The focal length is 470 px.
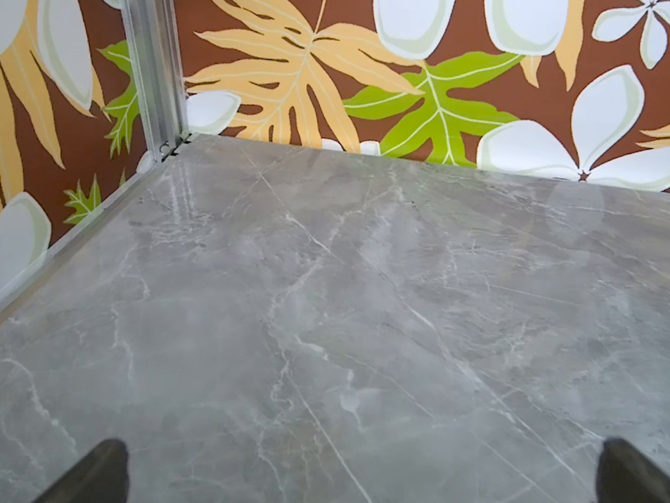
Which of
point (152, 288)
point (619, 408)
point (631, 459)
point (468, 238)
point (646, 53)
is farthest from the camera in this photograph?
point (646, 53)

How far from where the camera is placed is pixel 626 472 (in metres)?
0.08

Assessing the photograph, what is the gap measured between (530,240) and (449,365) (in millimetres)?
153

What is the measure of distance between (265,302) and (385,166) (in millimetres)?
214

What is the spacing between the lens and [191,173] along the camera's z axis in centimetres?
45.8

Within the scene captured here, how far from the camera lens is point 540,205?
16.87 inches

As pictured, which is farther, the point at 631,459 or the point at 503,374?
the point at 503,374

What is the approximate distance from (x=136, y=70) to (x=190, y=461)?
40.8cm

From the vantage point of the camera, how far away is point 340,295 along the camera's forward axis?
0.34 metres

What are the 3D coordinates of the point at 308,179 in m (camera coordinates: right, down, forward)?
(-0.024, -0.068, 0.458)

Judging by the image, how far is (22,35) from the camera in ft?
1.20

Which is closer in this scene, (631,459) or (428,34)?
(631,459)

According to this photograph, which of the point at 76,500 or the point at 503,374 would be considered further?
the point at 503,374

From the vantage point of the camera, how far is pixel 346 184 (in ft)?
1.48

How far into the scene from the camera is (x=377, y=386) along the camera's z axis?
28.1cm

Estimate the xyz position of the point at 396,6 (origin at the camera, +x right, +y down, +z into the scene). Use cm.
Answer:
(6.3, -22.9, 44.8)

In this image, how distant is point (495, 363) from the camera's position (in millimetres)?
293

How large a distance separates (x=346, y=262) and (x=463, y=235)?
0.346 feet

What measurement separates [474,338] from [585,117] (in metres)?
0.30

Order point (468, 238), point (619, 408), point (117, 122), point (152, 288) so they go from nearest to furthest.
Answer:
point (619, 408) < point (152, 288) < point (468, 238) < point (117, 122)

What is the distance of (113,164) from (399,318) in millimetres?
354

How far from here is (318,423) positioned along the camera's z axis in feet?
0.86

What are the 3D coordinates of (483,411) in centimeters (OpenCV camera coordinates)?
(8.4, 8.2, 26.8)
